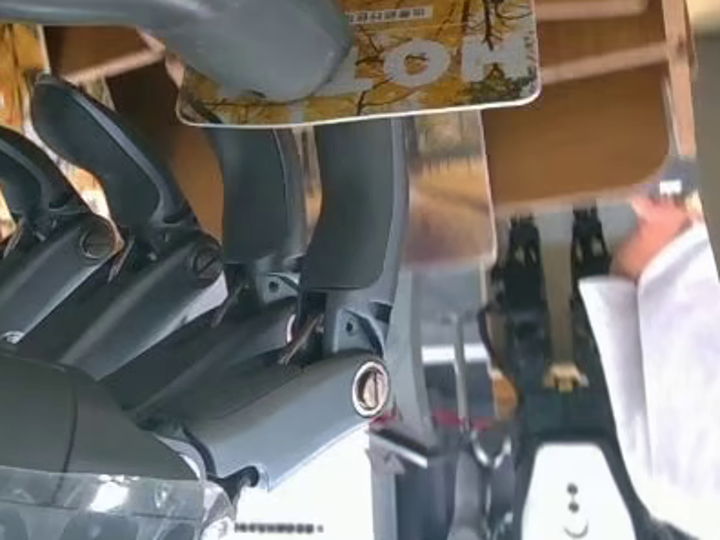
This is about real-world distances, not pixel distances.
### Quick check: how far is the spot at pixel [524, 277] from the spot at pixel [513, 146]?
2.053 m

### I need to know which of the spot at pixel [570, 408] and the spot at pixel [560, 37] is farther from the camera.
The spot at pixel [570, 408]

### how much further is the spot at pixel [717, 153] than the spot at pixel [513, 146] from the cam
0.139 m

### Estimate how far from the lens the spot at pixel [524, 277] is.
2.212 m

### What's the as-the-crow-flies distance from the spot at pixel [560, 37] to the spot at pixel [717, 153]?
0.212 m

